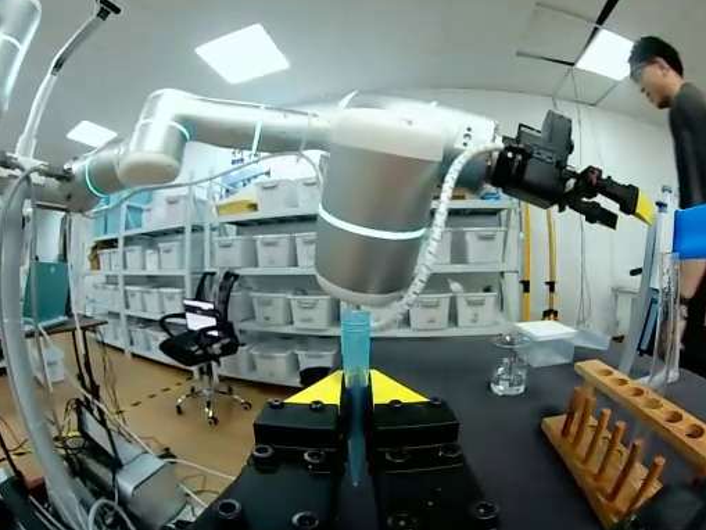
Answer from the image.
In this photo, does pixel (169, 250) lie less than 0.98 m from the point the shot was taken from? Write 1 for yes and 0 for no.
0

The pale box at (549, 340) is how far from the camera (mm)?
451 mm

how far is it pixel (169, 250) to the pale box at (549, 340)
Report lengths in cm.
276.2 cm

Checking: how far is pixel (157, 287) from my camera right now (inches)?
93.7 in

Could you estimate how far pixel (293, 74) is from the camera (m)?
2.152 m

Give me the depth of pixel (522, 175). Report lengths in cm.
25.3 cm

